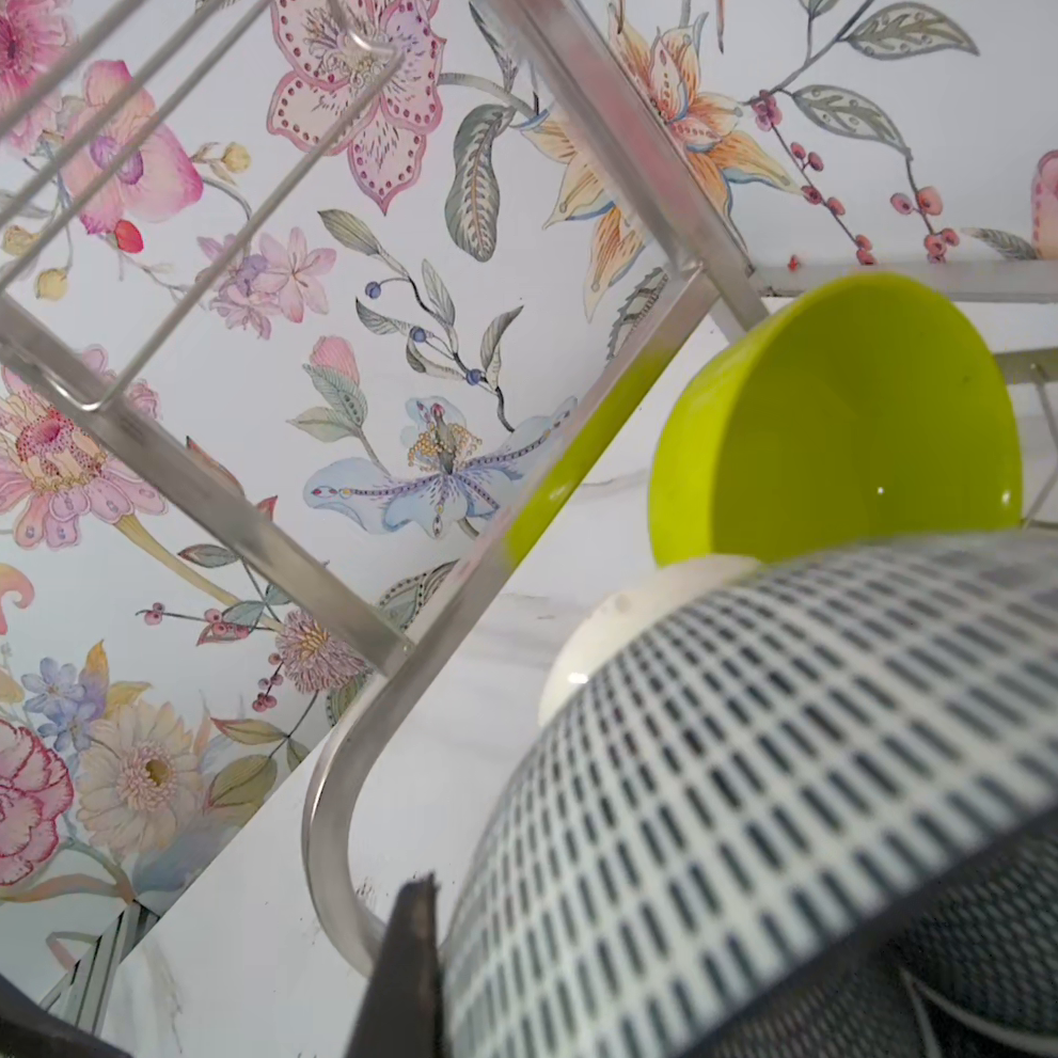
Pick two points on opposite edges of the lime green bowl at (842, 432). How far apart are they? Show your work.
Physical size ≈ 9.9 cm
Opposite edges: (660, 440), (1006, 390)
Size in pixels = √((1006 − 660)² + (440 − 390)²) = 350 px
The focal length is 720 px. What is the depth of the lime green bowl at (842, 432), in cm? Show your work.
Depth = focal length × physical size / size in pixels = 720 × 9.9 / 350 = 20.4 cm
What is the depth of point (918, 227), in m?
0.425
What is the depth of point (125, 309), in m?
0.529
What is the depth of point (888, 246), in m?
0.455
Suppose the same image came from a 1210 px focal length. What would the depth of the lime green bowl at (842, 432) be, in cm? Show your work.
Depth = focal length × physical size / size in pixels = 1210 × 9.9 / 350 = 34.2 cm
